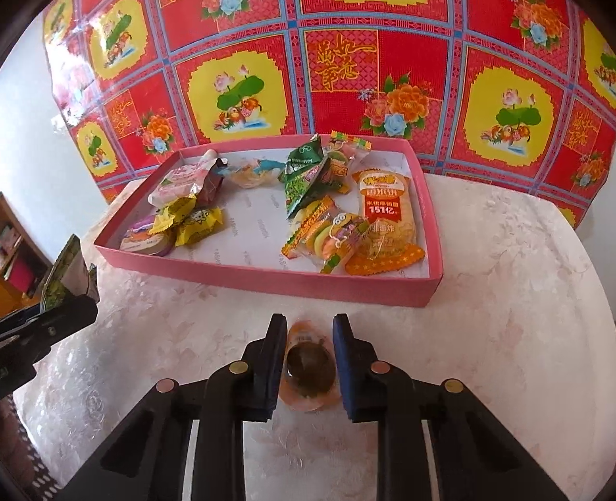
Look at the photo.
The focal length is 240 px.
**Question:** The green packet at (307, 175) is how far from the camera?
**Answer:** 180 millimetres

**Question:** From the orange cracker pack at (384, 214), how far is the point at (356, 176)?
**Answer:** 60 millimetres

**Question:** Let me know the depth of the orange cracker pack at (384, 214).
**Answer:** 155 millimetres

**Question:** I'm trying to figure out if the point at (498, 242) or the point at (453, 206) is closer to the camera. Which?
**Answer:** the point at (498, 242)

